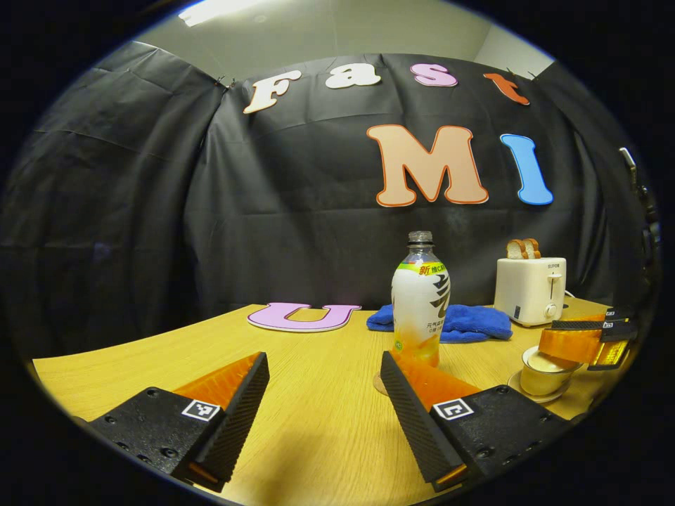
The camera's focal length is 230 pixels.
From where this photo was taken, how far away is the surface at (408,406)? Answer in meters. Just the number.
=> 0.082
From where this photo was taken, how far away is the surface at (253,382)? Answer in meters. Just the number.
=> 0.102
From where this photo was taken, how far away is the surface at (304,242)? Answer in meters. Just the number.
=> 0.765
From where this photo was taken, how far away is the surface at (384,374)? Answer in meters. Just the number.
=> 0.133
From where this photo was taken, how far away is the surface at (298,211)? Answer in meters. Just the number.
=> 0.764
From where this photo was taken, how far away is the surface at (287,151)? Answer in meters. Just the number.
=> 0.758
